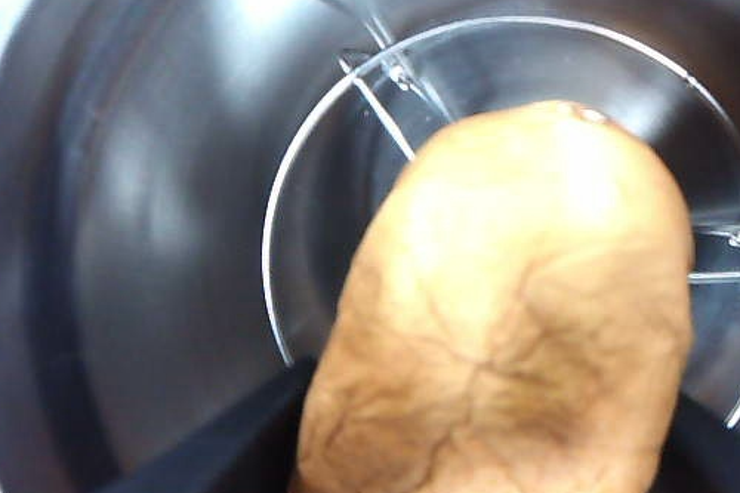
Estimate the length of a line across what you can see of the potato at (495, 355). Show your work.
Actual size ≈ 4.3 cm
Opposite edges: (337, 314), (675, 403)
Size in pixels = √((675 − 337)² + (403 − 314)²) = 350 px
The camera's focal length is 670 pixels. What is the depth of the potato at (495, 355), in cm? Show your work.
Depth = focal length × actual size / size in pixels = 670 × 4.3 / 350 = 8.2 cm
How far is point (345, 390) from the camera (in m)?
0.081
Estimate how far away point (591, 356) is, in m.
0.078
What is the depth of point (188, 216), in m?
0.147
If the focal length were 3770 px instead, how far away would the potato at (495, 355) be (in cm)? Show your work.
Depth = focal length × actual size / size in pixels = 3770 × 4.3 / 350 = 46.3 cm
